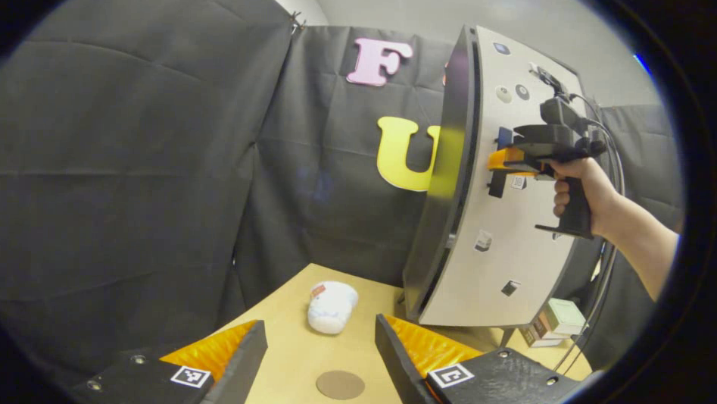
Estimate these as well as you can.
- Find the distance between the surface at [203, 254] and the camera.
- Roughly 32.7 inches.
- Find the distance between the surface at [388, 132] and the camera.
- Roughly 39.8 inches.
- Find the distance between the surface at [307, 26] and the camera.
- Roughly 43.2 inches.
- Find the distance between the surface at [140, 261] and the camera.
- Roughly 21.5 inches.
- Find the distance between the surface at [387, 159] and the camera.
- Roughly 39.7 inches.
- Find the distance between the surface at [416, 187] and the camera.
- Roughly 39.0 inches.
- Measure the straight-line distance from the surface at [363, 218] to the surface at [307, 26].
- Roughly 53.3 inches.
